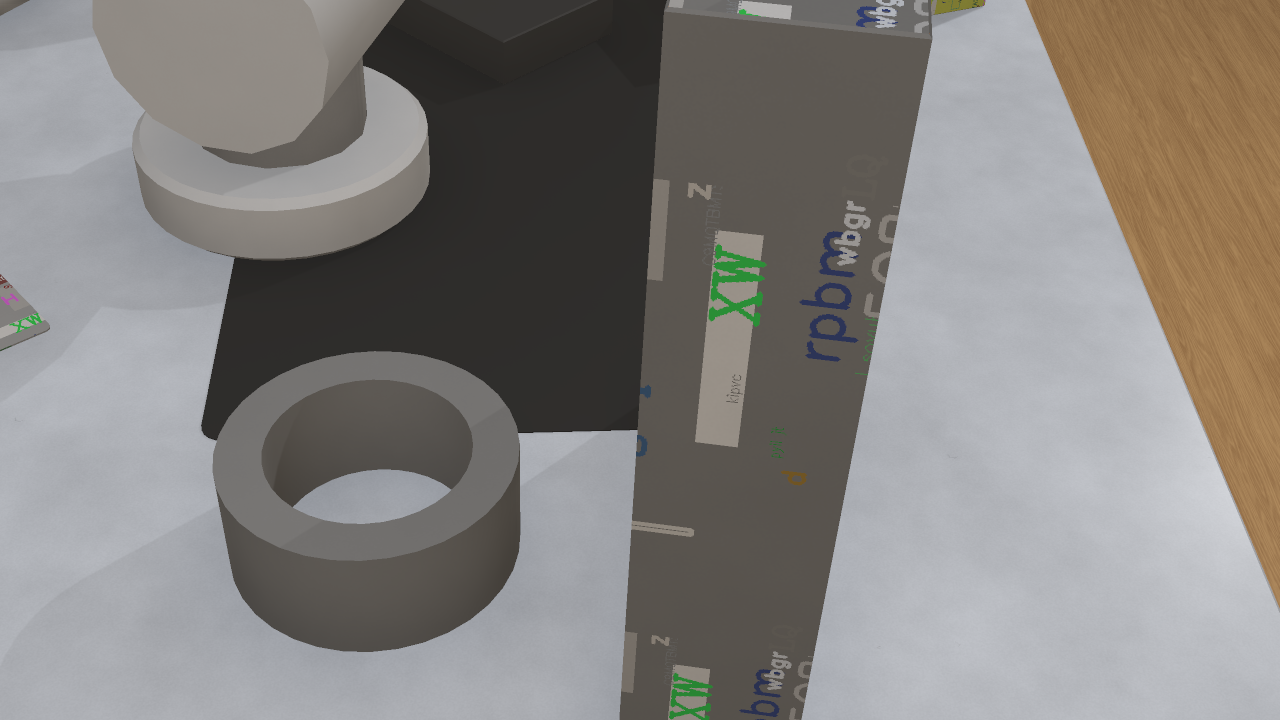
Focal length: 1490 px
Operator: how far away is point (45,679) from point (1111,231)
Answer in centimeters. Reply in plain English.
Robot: Roughly 53.7 centimeters.
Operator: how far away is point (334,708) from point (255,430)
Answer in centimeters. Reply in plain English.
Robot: Roughly 10.6 centimeters.
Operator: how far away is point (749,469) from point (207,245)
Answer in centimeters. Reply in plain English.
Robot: Roughly 39.0 centimeters.
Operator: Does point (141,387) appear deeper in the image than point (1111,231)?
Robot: no
